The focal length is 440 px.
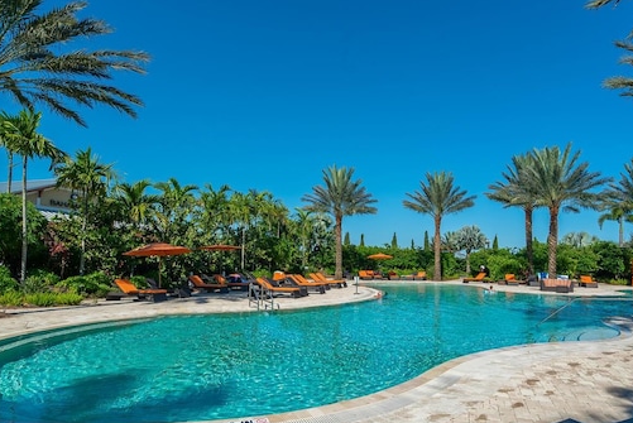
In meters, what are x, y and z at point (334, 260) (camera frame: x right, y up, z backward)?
(1.53, -4.11, -36.01)

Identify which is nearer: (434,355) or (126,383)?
(126,383)

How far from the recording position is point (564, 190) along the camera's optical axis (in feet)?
84.1

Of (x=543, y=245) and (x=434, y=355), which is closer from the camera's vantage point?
(x=434, y=355)

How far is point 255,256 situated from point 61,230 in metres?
11.2

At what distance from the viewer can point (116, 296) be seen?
57.3ft

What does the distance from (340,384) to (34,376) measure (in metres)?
5.32

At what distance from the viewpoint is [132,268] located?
68.6 ft

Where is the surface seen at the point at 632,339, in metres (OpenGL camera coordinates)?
(7.09, -2.87, -9.22)

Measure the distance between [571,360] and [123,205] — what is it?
19302 millimetres

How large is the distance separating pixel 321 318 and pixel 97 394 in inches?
332

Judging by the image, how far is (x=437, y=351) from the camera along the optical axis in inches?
382

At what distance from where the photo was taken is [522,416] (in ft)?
15.6

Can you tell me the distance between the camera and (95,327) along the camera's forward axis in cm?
1231

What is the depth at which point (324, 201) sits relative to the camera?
3307 cm

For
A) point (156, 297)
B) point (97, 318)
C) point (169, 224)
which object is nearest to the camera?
point (97, 318)

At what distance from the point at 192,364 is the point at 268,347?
75.1 inches

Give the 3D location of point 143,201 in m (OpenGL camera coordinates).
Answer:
(-8.30, 0.47, -21.77)

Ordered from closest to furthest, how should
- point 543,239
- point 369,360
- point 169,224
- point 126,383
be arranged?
point 126,383
point 369,360
point 169,224
point 543,239

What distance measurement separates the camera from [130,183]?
70.0ft

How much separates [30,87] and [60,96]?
31.0 inches

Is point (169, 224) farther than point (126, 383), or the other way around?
point (169, 224)

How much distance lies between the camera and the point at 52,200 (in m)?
34.2
